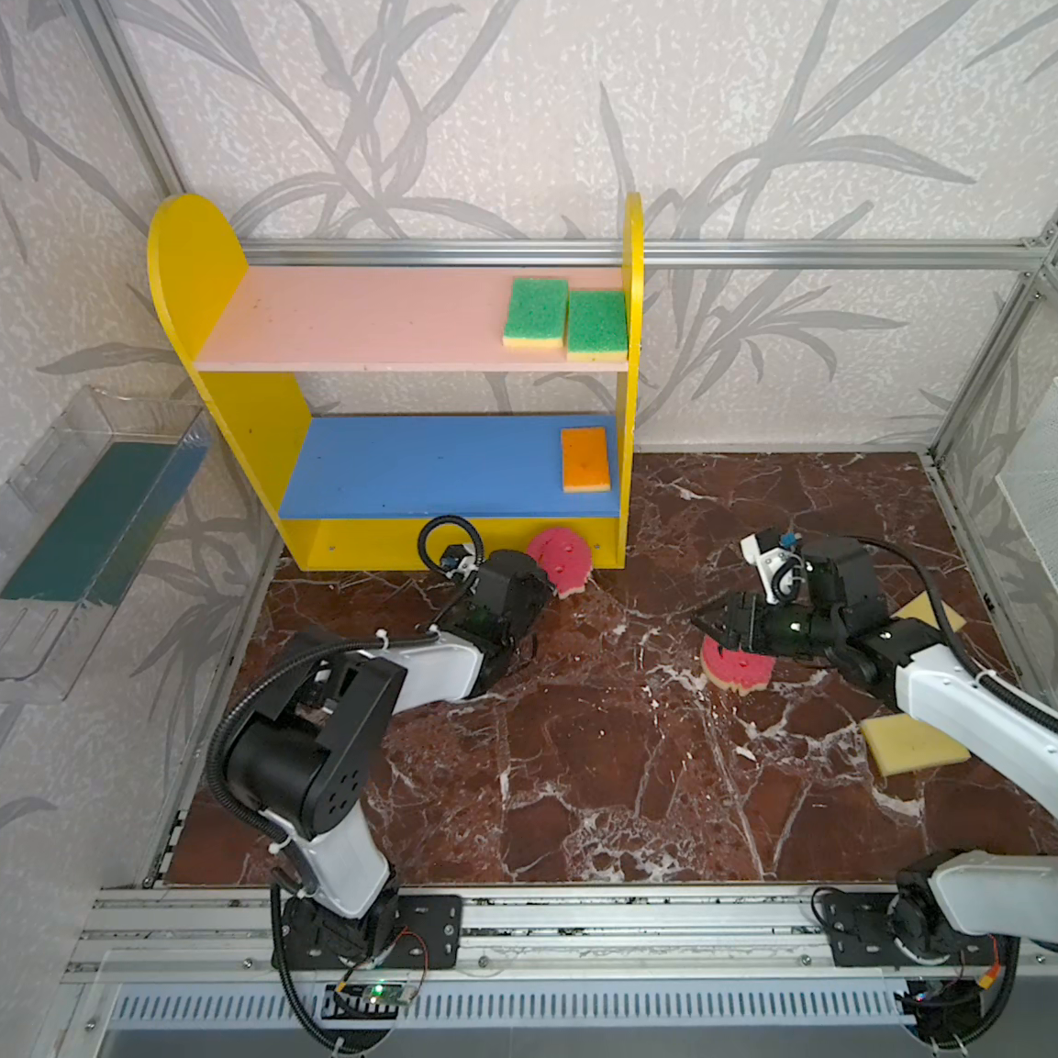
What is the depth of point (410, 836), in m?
0.821
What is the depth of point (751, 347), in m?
1.125
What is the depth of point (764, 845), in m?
0.815
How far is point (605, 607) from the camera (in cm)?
103.0
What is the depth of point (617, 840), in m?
0.817
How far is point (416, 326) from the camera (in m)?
0.803
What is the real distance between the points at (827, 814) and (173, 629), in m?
0.896
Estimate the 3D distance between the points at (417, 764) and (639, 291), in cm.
64.7
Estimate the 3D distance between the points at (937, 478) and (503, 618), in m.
0.894
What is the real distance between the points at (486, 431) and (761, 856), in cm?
69.6
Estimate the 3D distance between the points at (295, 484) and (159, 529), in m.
0.300
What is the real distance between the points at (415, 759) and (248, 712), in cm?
42.8
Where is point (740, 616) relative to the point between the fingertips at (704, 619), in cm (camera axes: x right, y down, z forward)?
2.6, -1.8, -8.5
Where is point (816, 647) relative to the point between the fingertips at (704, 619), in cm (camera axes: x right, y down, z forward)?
9.7, 0.8, -12.9
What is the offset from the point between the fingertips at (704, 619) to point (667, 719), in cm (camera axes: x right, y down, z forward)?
-3.8, 14.7, 7.1
